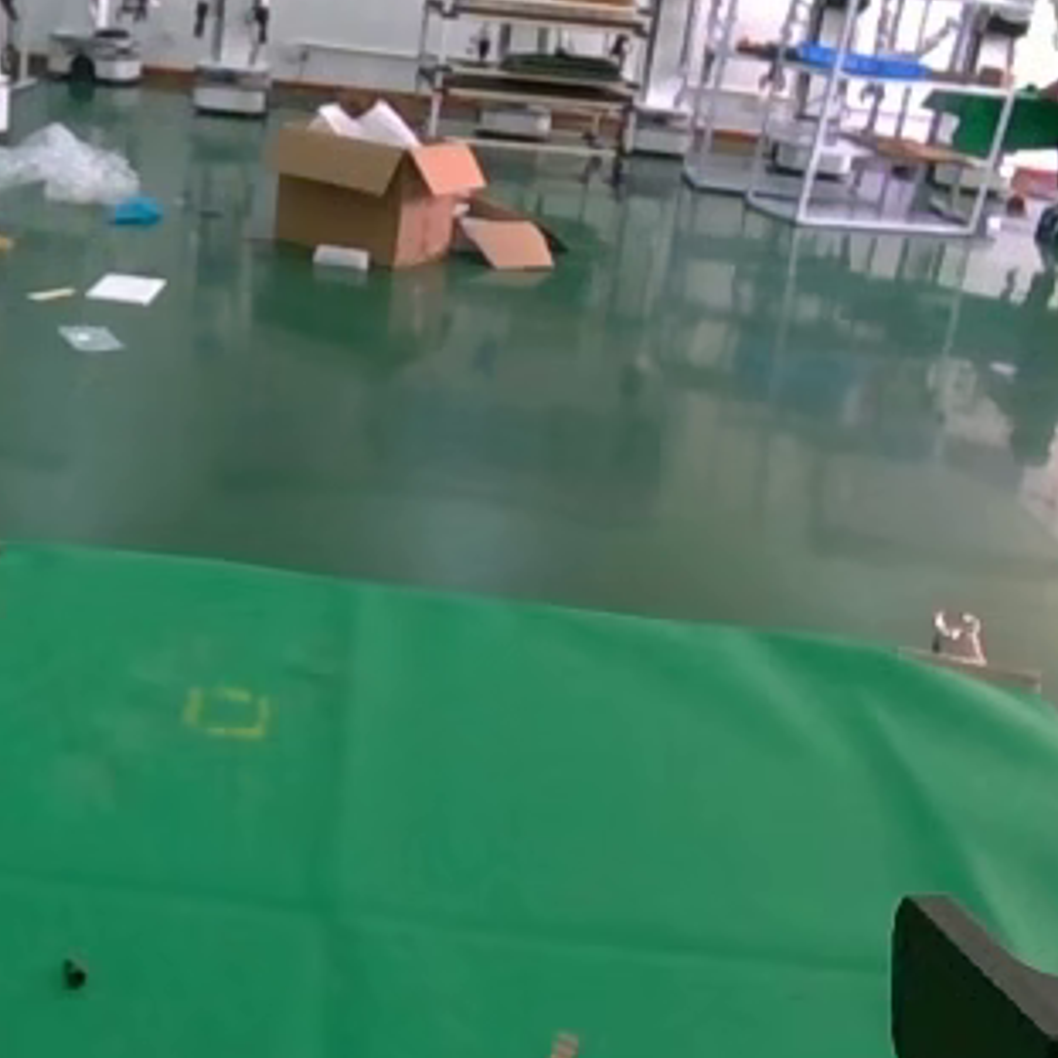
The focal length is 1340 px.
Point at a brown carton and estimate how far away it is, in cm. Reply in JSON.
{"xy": [369, 195], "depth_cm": 417.3}
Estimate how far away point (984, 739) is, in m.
0.673
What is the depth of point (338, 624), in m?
0.726
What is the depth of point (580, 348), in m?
3.978
